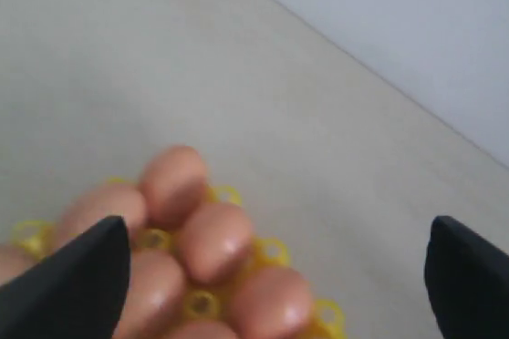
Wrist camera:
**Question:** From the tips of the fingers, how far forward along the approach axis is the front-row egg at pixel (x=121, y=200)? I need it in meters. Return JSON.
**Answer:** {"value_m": 0.114}

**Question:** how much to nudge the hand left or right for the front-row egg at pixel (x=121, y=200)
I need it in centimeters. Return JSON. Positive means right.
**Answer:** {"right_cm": -8.7}

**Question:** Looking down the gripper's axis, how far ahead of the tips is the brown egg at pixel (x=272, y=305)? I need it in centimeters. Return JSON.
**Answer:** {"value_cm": 7.4}

